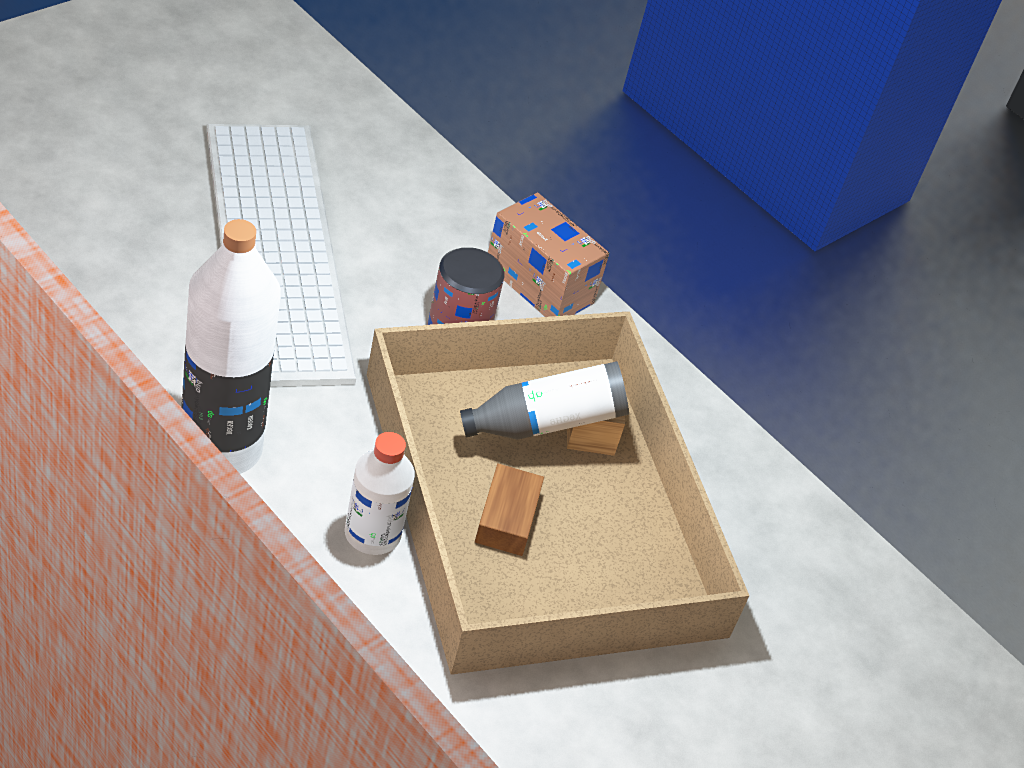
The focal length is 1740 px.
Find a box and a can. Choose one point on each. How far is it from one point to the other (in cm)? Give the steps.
Box: at (547, 257), depth: about 201.5 cm
Can: at (466, 287), depth: about 191.9 cm
Difference across the image: about 10.0 cm
Depth difference = 201.5 - 191.9 = 9.6 cm
Distance = sqrt(difference across the image^2 + depth difference^2) = sqrt(10.0^2 + 9.6^2) = 13.9 cm
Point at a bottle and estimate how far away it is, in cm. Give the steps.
Position in the image: (231, 346)
Edge pixels: (186, 340), (273, 350)
Apparent span = sqrt((273 - 186)^2 + (350 - 340)^2) = 88 px
Real span: about 8.5 cm
Distance = focal length * real span / apparent span = 1740 * 8.5 / 88 = 168.1 cm
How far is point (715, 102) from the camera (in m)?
3.248
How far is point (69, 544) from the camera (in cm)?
139.0
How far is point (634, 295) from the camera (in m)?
3.043
